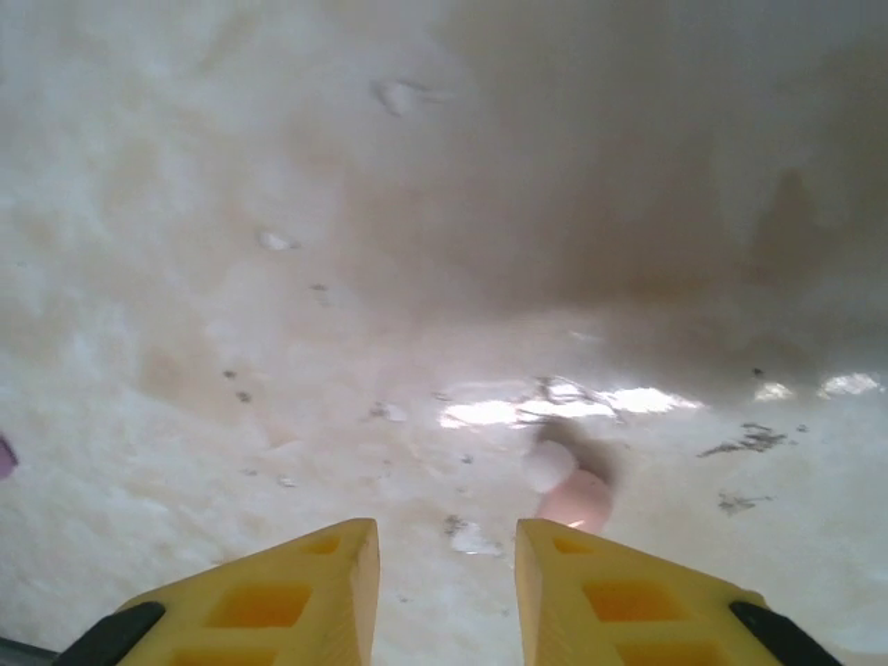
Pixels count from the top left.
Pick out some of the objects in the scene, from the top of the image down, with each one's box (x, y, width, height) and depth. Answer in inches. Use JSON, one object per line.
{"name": "purple object", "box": [0, 434, 18, 46], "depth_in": 10.1}
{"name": "white ball", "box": [523, 441, 56, 53], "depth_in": 4.9}
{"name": "pink ball", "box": [536, 470, 77, 64], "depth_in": 4.8}

